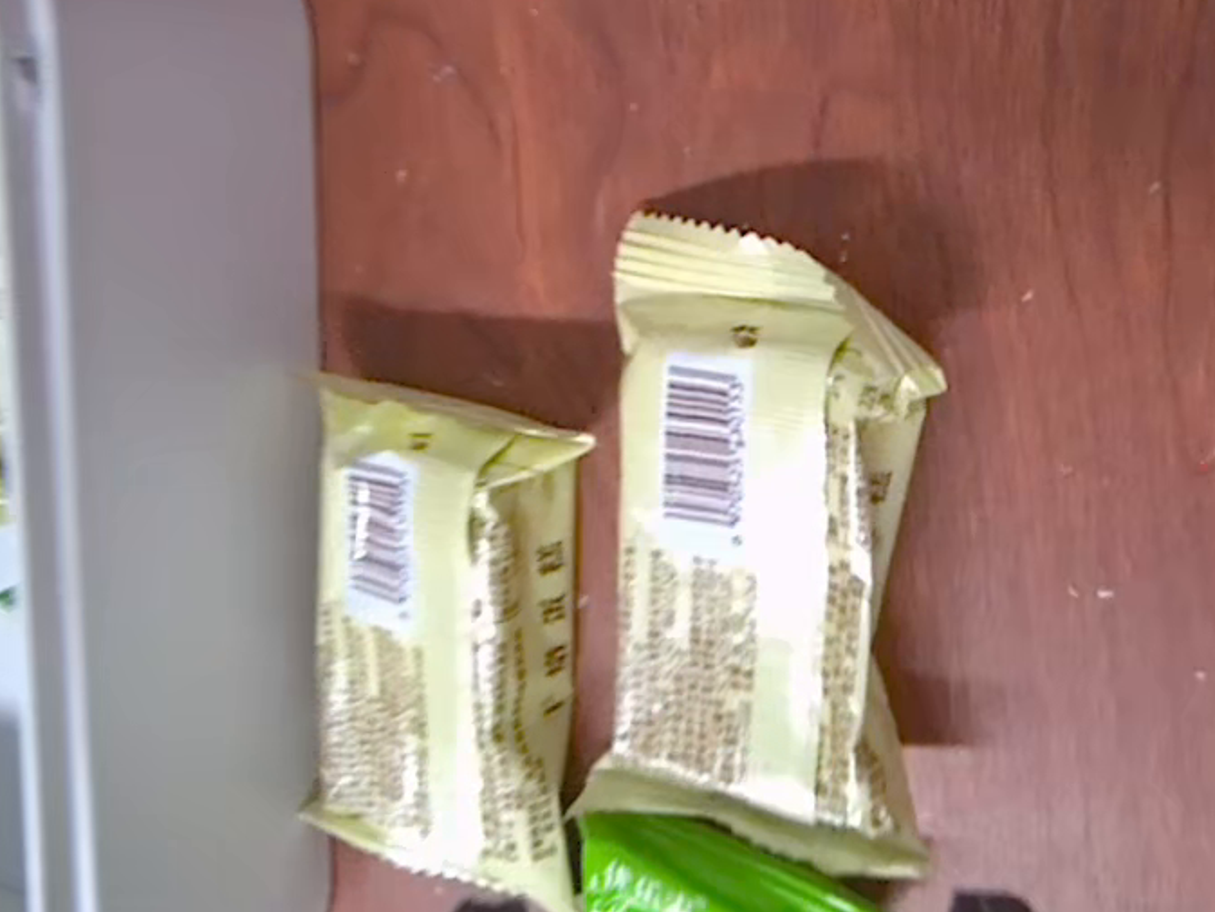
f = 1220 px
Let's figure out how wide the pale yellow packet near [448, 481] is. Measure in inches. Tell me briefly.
1.7 inches wide.
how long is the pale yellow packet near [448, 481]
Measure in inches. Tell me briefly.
About 2.8 inches, I think.
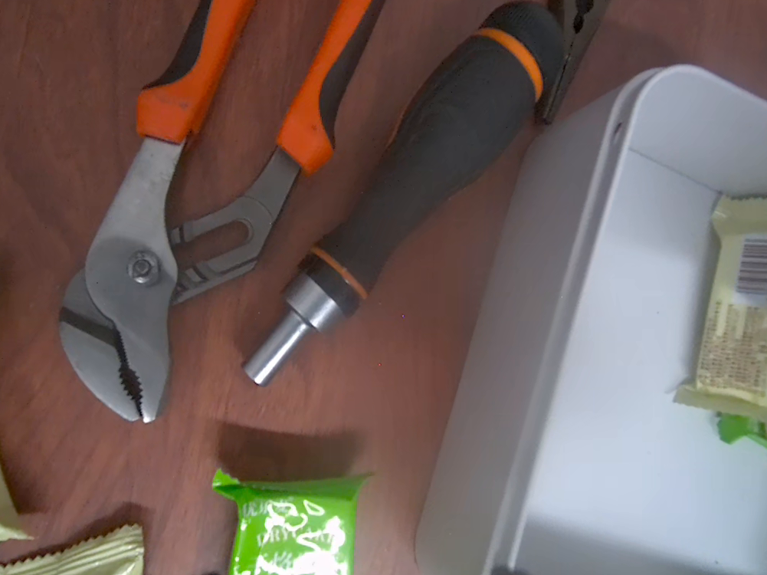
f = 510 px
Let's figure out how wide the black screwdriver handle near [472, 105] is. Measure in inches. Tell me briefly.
1.2 inches wide.
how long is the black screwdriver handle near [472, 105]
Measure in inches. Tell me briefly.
About 4.6 inches, I think.
